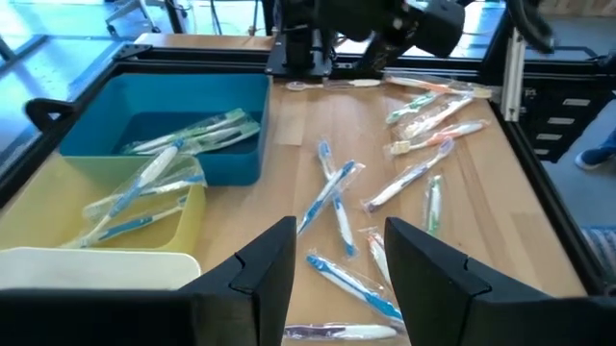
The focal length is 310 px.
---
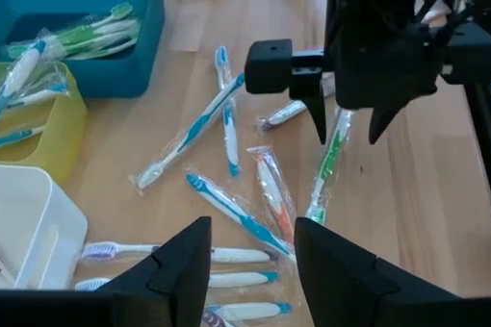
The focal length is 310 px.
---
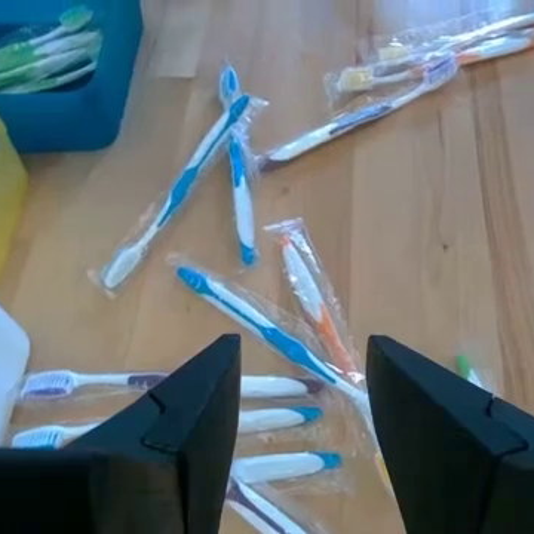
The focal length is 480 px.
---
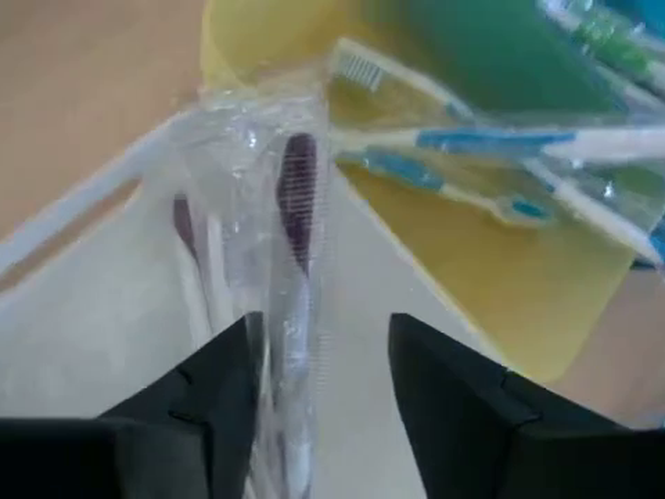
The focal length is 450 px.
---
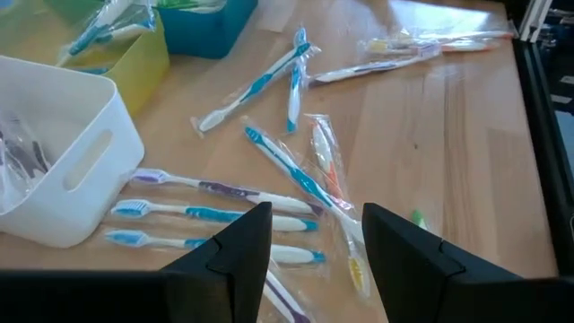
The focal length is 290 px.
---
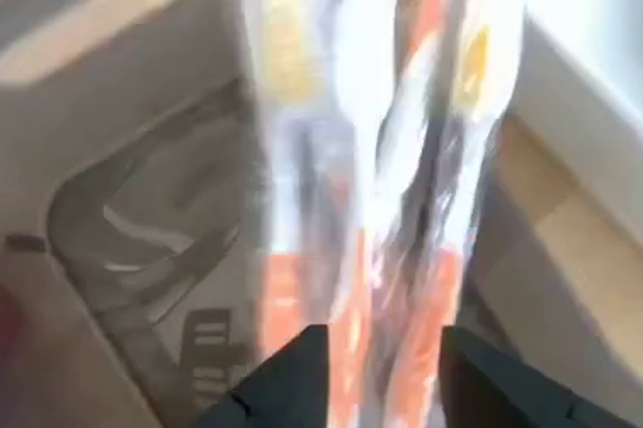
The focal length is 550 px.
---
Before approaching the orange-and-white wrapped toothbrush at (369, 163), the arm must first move 0.1 in to the left and 1.3 in up.
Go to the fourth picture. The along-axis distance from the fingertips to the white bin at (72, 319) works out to 2.5 in.
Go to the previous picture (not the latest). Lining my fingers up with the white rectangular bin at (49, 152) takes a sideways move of 10.2 in to the left.
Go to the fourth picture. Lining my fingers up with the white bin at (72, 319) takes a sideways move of 3.8 in to the left.
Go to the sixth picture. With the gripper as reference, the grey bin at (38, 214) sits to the left.
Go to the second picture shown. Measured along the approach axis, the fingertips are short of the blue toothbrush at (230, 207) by 7.2 in.
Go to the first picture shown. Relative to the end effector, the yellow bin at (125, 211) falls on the left.
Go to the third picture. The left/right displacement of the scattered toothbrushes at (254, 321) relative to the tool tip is 0.5 in to the left.
